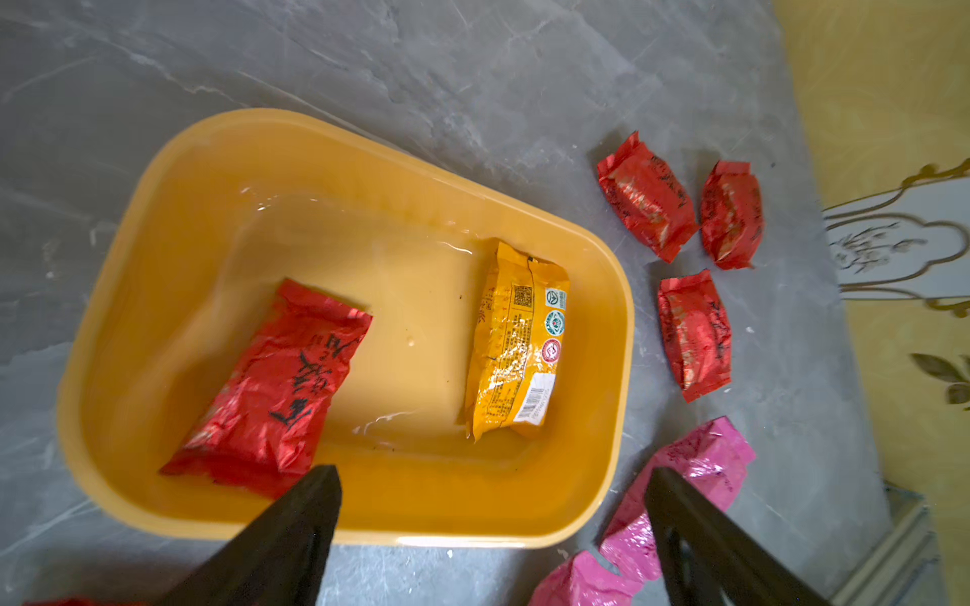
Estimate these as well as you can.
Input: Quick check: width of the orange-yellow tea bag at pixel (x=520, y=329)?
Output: approximately 5.5 centimetres
